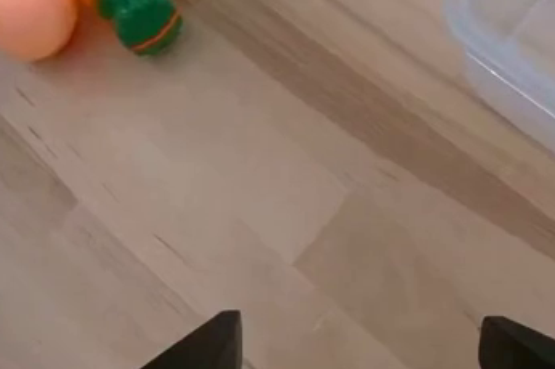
If the image were flipped top to bottom before planning, on which side, right or left, would the peach-coloured toy ball appear? -> left
Should a stitched panorama frame go on the left or right edge to reveal more space on the side of the gripper opposite the peach-coloured toy ball? -> right
